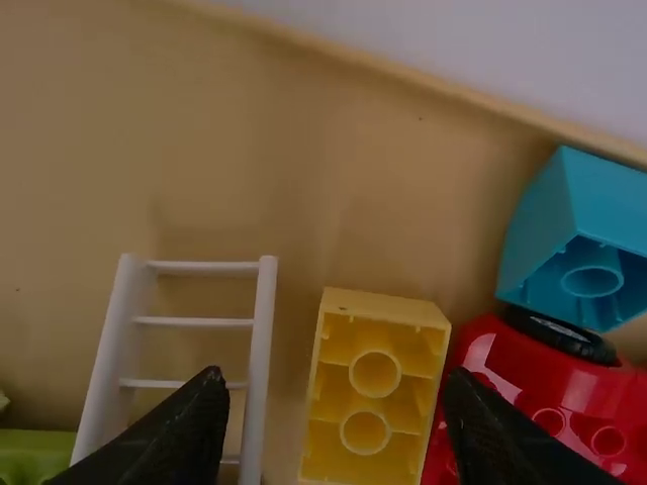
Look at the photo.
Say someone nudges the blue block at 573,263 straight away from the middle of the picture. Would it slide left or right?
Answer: Right.
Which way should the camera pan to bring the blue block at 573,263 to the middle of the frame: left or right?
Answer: Right.
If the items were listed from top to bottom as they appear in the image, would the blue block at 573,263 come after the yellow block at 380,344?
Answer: No.
